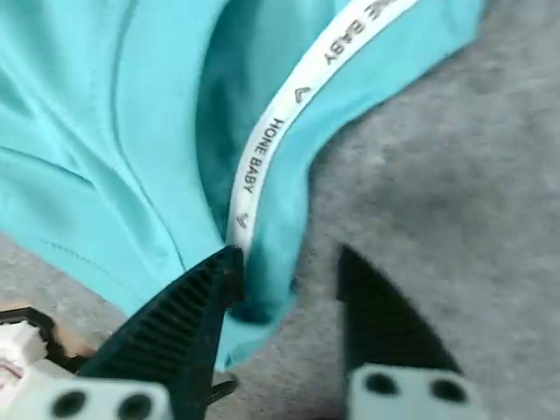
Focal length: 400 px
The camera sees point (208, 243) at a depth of 140 millimetres.
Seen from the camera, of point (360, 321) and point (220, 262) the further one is point (220, 262).
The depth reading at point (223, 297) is 116 millimetres.
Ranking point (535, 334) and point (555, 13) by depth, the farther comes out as point (535, 334).
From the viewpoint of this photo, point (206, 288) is 110 millimetres away.
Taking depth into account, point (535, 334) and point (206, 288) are 138 millimetres apart.
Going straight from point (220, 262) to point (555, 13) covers 108 millimetres.
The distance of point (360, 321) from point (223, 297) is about 41 millimetres.
